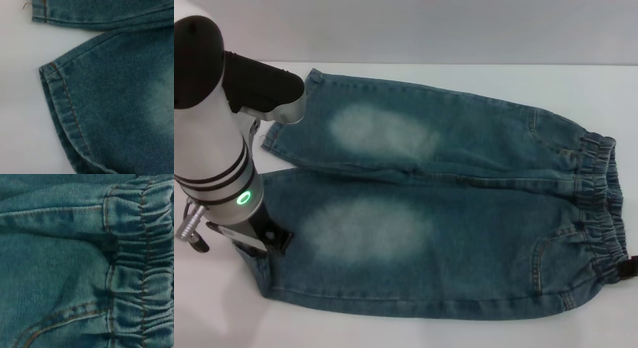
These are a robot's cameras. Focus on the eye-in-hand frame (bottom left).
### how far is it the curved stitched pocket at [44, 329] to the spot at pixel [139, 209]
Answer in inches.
Close to 4.0in.

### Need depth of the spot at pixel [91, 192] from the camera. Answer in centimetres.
25.3cm or so.

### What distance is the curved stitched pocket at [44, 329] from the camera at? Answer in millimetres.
Around 253mm.

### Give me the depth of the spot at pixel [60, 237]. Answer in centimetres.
The depth is 26.7cm.

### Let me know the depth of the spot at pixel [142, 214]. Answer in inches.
It's roughly 9.1in from the lens.

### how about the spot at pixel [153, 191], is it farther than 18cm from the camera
Yes.

